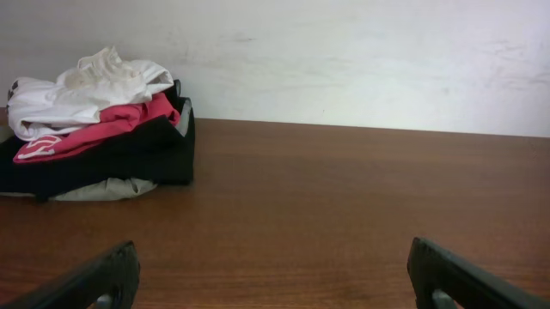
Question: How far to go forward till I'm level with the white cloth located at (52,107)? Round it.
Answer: Estimated 31 centimeters.

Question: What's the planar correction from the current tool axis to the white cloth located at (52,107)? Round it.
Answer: Go 31 centimeters left and 4 centimeters down.

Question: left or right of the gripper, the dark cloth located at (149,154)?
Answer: That's left.

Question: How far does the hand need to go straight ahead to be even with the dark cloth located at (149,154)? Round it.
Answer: Approx. 28 centimeters.

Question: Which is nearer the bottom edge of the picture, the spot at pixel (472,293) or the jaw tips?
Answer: The spot at pixel (472,293) is nearer the bottom of the picture than the jaw tips.

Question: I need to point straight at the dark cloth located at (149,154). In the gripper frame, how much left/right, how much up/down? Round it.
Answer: The gripper should go 18 centimeters left and 10 centimeters down.

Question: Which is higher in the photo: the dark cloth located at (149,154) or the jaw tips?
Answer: In the photo, the dark cloth located at (149,154) appears higher than the jaw tips.

